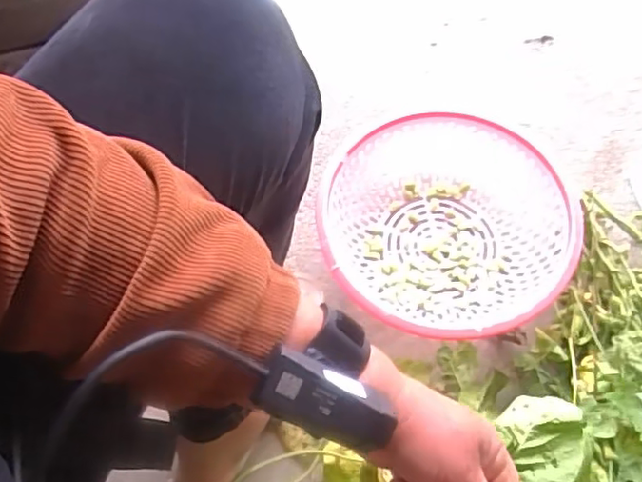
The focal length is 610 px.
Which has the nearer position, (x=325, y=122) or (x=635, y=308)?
(x=635, y=308)

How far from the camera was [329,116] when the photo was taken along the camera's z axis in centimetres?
84.2

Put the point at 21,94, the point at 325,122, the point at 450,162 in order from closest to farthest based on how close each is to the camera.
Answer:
the point at 21,94 → the point at 450,162 → the point at 325,122

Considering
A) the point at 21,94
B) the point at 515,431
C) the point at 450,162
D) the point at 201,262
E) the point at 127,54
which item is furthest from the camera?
the point at 450,162

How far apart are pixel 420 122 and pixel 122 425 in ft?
1.669

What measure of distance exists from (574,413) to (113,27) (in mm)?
480

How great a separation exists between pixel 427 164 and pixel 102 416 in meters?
0.528

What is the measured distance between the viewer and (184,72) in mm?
367

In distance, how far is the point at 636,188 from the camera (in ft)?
2.553

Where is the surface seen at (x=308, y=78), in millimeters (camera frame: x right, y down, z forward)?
(-9, -112, 424)

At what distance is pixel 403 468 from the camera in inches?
14.15

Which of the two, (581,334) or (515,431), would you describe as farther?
(581,334)

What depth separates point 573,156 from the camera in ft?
2.657

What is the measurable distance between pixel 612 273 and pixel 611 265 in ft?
0.038

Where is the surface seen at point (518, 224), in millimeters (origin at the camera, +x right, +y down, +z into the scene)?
(238, -20, 735)

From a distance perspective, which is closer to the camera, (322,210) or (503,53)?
(322,210)

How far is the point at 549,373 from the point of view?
63.7 cm

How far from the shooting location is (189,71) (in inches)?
14.45

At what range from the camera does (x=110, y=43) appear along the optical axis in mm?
368

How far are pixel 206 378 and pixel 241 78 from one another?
181mm

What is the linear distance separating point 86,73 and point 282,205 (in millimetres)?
151

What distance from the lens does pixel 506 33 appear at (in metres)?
0.917

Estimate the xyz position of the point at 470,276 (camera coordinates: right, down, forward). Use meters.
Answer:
(0.177, 0.042, 0.722)
